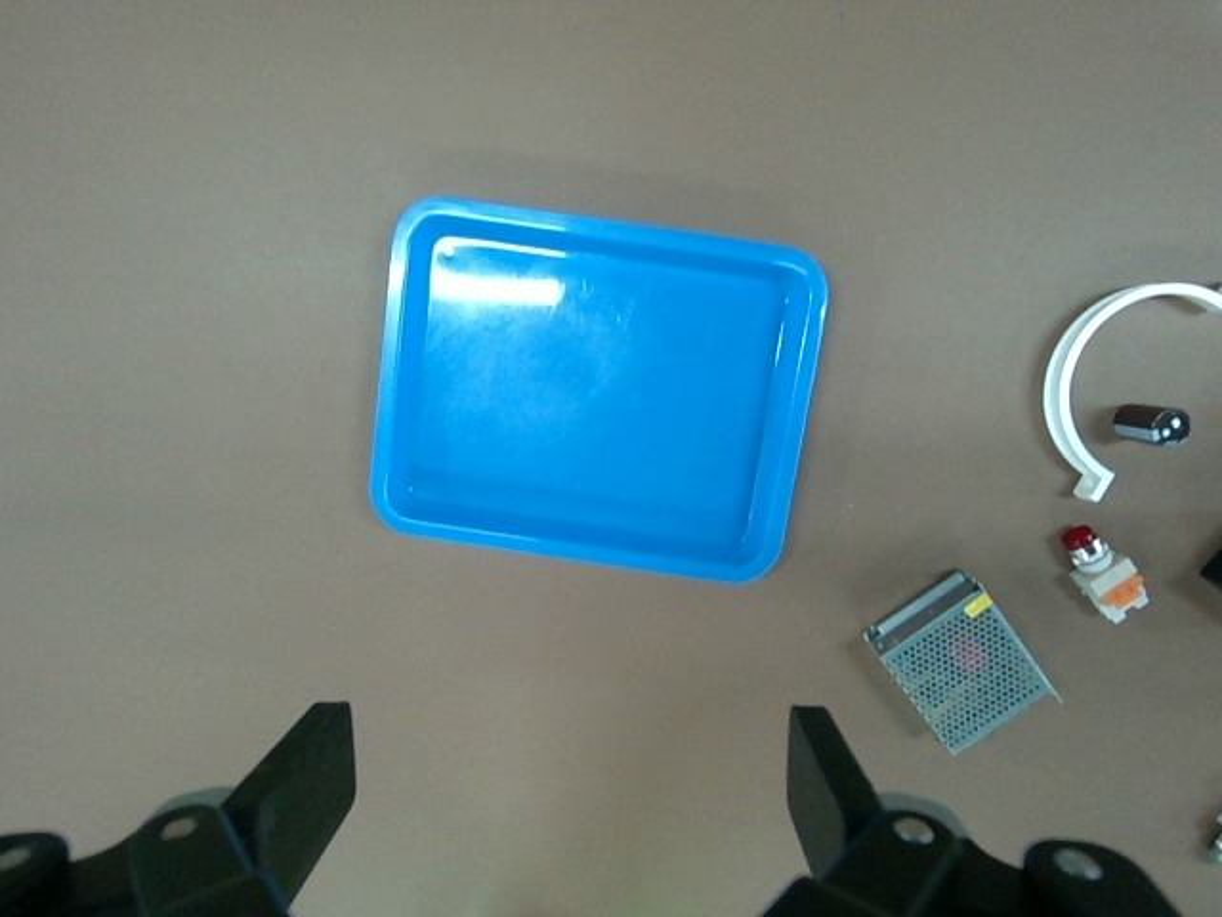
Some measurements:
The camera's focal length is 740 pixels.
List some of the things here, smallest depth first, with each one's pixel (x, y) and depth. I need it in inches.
- white curved plastic part: [1096, 478]; 23.3 in
- metal power supply: [951, 650]; 23.6 in
- blue plastic tray: [550, 384]; 23.8 in

